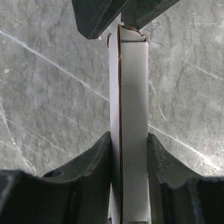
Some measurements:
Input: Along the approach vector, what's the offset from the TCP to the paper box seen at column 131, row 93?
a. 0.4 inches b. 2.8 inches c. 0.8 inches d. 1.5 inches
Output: a.
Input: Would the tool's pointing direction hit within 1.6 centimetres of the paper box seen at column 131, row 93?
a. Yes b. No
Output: b.
